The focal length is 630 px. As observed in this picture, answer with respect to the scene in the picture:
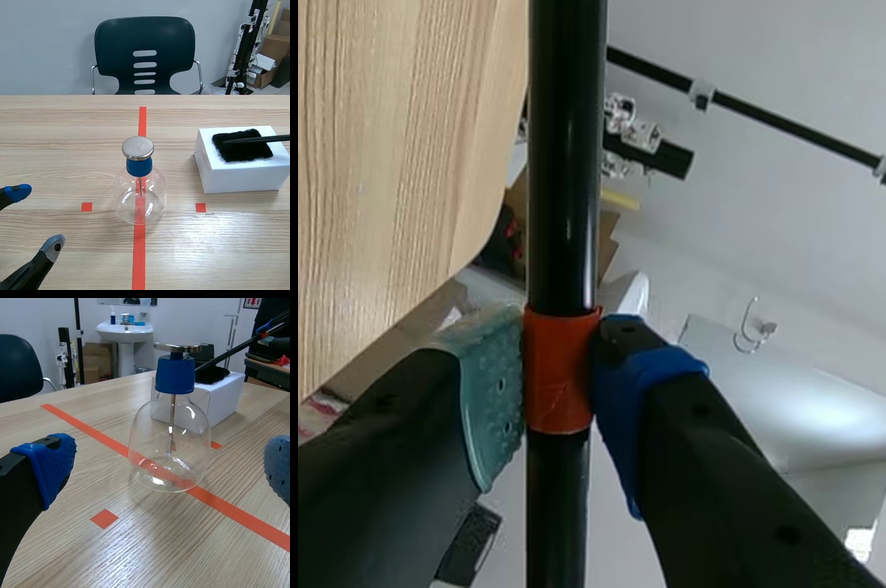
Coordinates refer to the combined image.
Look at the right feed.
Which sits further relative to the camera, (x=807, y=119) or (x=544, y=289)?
(x=807, y=119)

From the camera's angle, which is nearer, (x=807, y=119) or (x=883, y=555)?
(x=807, y=119)

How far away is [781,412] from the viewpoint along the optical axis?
91.24 inches

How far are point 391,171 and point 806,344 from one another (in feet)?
7.432

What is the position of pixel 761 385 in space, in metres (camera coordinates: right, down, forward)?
(0.645, 0.348, 2.349)

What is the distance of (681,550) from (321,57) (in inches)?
9.24

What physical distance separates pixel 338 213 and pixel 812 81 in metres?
1.435

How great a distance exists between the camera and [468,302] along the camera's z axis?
2132 mm

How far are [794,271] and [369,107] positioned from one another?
6.990 feet

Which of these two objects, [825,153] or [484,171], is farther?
[825,153]

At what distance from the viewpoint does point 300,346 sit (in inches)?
12.07

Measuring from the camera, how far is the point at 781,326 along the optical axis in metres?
2.404

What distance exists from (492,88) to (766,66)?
1291 mm

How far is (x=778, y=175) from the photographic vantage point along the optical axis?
1842 mm

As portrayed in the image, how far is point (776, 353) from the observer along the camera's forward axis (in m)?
2.376

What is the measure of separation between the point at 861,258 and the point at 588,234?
2.085 meters

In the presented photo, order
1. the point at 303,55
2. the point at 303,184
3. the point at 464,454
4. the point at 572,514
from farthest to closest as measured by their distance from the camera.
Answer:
1. the point at 303,184
2. the point at 303,55
3. the point at 572,514
4. the point at 464,454

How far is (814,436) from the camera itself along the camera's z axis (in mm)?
2283

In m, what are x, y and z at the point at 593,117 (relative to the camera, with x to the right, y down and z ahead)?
(0.000, -0.028, 0.100)

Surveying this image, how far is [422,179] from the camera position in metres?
0.358

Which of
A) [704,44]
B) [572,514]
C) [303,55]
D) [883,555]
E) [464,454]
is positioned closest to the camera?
[464,454]

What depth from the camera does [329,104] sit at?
0.844 feet

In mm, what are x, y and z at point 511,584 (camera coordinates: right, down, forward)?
(-280, 1015, 2162)
